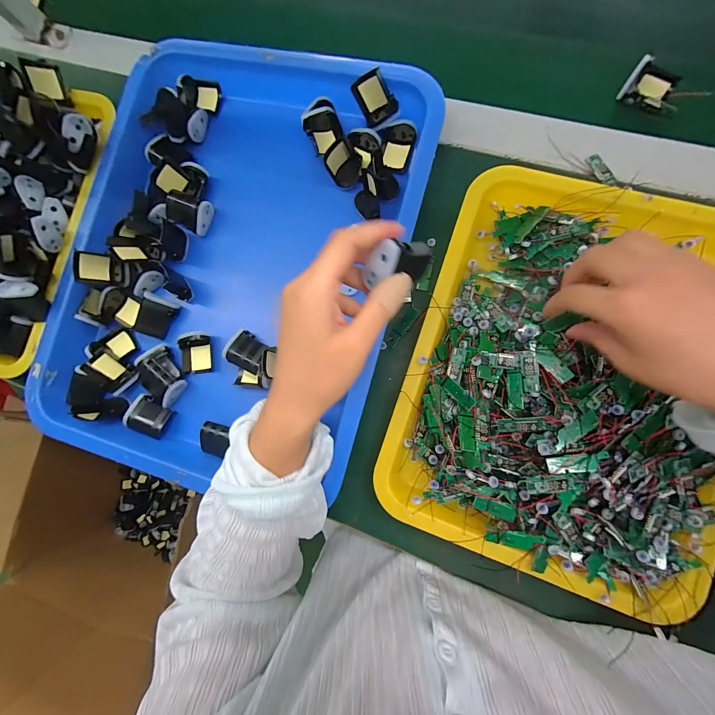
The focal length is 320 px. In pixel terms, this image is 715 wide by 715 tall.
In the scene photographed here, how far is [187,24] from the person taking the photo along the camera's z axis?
687 millimetres

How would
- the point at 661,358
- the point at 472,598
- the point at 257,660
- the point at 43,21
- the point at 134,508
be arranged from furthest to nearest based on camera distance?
1. the point at 134,508
2. the point at 43,21
3. the point at 472,598
4. the point at 257,660
5. the point at 661,358

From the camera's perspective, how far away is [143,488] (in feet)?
3.168

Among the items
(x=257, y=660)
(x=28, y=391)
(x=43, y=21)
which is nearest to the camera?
(x=257, y=660)

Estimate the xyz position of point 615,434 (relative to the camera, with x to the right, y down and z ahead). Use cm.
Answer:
(19.3, 5.8, 23.7)

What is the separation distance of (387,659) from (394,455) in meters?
0.133

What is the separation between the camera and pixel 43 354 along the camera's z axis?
12.74 inches

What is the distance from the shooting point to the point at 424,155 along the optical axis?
288 millimetres

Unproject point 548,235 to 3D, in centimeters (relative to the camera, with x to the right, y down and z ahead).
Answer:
(17.1, -10.9, 28.3)

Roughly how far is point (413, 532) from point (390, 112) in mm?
406

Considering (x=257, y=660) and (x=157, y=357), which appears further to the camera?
(x=157, y=357)

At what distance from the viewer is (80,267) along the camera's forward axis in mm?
315

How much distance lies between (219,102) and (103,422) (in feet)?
1.227

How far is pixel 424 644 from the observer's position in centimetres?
21.4

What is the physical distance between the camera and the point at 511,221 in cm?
29.9

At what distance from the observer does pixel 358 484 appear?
0.312 metres

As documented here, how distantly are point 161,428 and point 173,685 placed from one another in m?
0.204

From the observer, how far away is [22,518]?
737 mm

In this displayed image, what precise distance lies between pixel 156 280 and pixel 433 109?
324mm

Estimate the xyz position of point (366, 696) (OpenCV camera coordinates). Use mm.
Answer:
(5, 200, 186)

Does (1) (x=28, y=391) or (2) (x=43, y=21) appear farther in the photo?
(2) (x=43, y=21)

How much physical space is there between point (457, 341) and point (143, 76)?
0.425 metres

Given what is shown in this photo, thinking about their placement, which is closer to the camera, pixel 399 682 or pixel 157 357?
pixel 399 682
